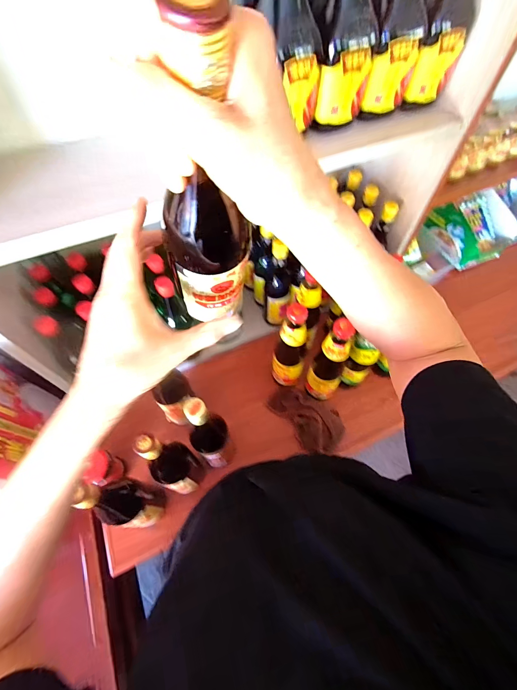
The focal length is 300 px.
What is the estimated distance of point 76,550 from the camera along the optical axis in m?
0.62

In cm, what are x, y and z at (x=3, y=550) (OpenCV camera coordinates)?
(-18.9, 15.2, 22.1)

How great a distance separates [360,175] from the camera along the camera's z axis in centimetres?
73.8

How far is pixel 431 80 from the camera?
49.6cm

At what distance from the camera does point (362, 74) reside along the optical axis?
1.439 feet

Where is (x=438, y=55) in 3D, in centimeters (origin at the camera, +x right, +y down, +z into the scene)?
(28.4, -45.5, 46.9)

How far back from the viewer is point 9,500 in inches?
8.79

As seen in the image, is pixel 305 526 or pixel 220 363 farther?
pixel 220 363

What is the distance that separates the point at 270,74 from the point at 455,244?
0.98 meters

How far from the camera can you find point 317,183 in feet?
0.55

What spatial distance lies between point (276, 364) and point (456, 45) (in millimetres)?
617

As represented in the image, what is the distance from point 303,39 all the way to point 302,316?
0.37 meters

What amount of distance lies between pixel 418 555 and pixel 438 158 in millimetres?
682

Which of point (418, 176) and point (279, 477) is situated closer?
point (279, 477)

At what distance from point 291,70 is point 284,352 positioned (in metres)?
0.45

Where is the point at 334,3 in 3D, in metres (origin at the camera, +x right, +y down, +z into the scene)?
(0.100, -0.447, 0.391)

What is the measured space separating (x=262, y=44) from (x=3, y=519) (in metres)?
0.34

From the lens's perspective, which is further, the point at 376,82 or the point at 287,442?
the point at 287,442

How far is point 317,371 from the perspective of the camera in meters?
0.65

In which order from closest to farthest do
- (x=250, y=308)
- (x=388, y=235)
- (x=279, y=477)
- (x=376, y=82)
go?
(x=279, y=477) < (x=376, y=82) < (x=388, y=235) < (x=250, y=308)

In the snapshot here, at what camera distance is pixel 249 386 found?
0.77 metres

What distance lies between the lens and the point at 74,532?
2.068 ft

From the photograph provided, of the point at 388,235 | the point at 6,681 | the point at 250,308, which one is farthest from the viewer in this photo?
the point at 250,308
